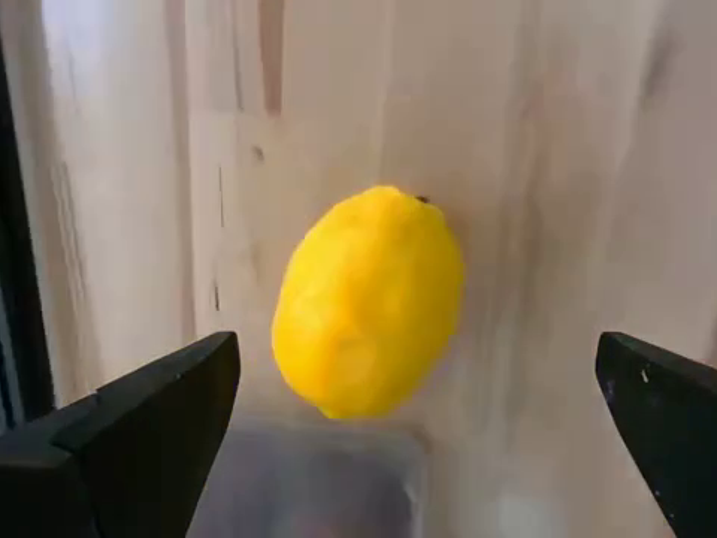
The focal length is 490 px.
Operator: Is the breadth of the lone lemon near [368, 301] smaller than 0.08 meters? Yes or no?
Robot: yes
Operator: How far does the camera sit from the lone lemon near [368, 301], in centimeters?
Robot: about 14.5 centimeters
